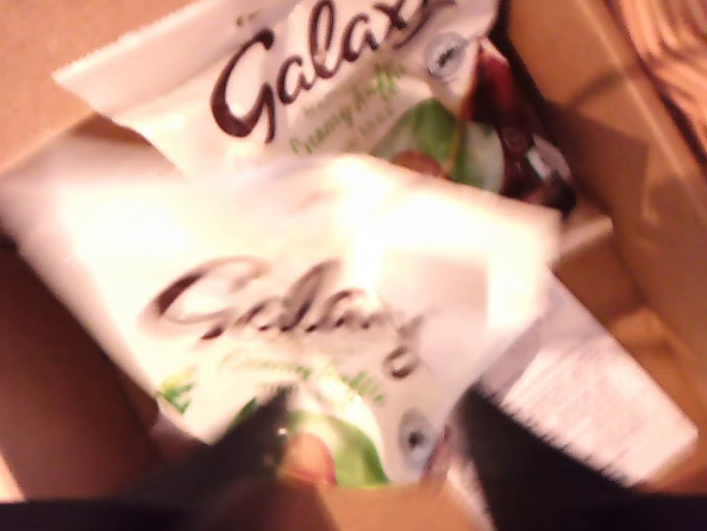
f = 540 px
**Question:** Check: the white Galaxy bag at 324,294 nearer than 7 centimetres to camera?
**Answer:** No.

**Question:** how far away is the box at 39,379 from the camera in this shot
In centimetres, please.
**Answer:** 17.2 centimetres.

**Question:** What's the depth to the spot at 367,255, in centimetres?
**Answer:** 12.4 centimetres.

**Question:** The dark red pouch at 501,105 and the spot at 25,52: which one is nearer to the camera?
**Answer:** The spot at 25,52.

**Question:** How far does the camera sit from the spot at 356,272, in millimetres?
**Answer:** 124 millimetres.

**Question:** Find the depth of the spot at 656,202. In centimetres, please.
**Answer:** 14.6 centimetres.

